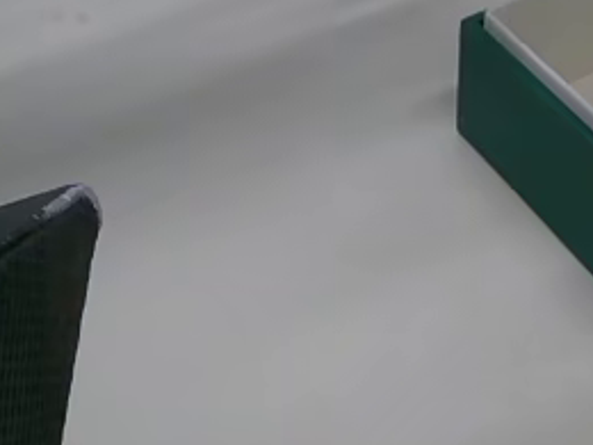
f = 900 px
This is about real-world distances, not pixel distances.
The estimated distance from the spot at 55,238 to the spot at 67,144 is 29.4 centimeters.
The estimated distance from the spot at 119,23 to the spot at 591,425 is 27.5 centimeters.
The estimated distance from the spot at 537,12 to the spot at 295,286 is 13.0 centimeters.
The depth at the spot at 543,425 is 27.4 centimeters.
